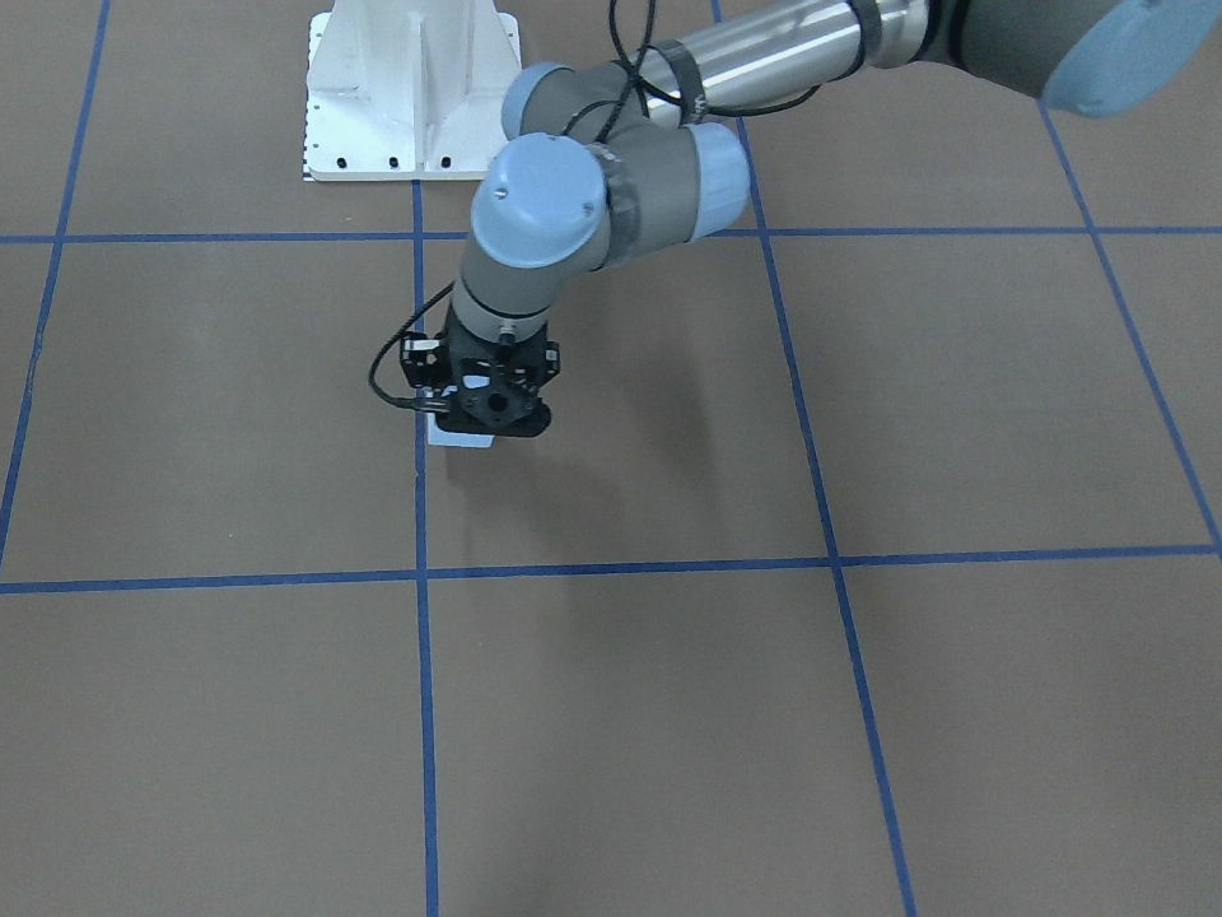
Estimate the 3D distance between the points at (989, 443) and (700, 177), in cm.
54.3
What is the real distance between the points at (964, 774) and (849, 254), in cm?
57.1
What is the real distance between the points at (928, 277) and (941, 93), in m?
0.30
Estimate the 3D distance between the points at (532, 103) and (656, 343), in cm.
35.4
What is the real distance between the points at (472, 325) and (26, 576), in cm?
49.4
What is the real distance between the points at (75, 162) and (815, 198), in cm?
87.2
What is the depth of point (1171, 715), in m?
0.81
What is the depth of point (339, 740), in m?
0.77
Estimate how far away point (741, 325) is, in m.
0.97
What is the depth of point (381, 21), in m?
0.92
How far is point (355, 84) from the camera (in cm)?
104.6
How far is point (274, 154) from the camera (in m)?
1.04
